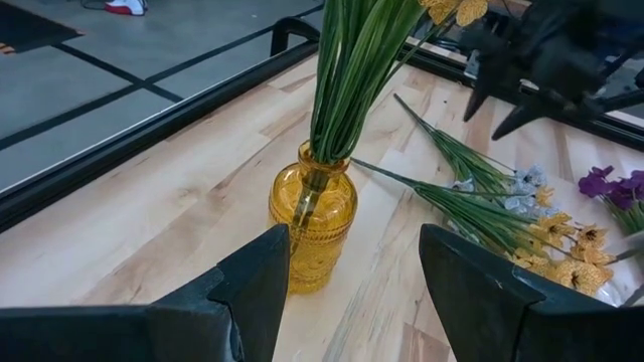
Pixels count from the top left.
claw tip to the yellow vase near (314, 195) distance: 10.9 cm
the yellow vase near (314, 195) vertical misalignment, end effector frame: down 2.6 cm
